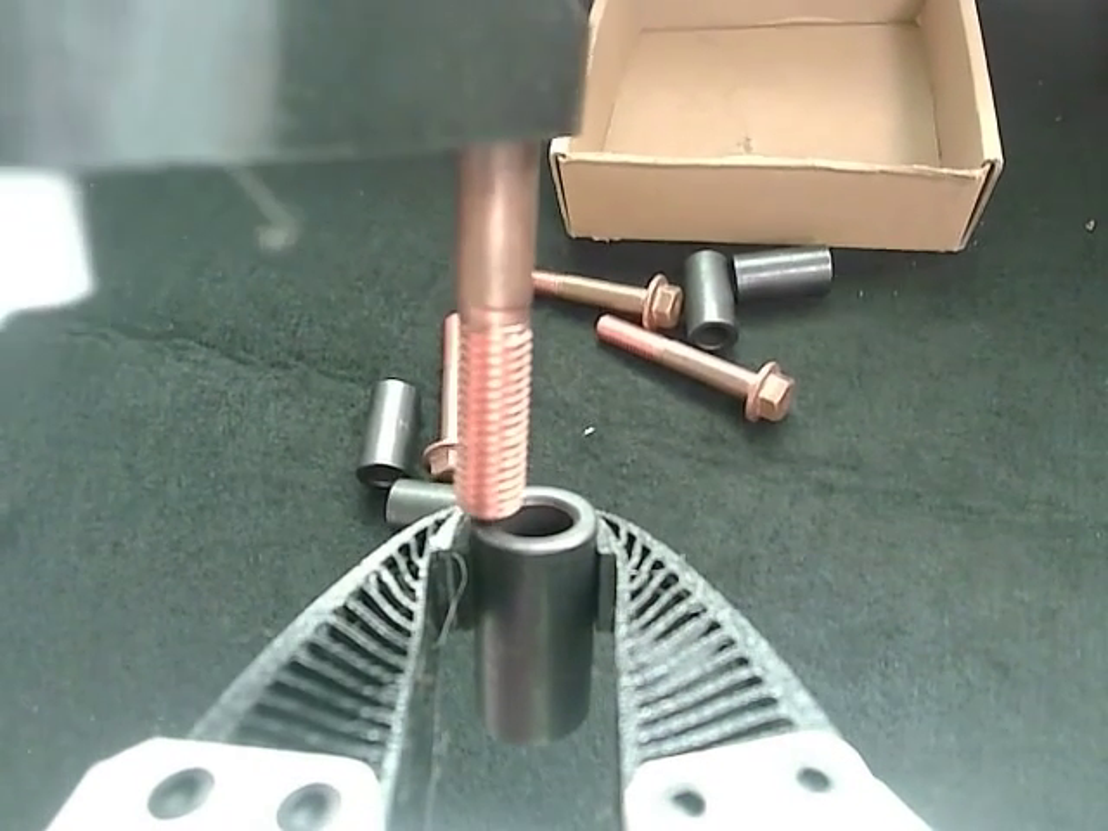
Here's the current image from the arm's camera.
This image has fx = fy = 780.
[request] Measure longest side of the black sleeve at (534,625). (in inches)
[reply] 1.7 in
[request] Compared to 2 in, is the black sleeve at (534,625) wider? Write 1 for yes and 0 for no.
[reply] 0
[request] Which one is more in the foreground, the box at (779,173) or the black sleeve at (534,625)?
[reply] the black sleeve
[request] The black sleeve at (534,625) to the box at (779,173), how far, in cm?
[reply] 21.1 cm
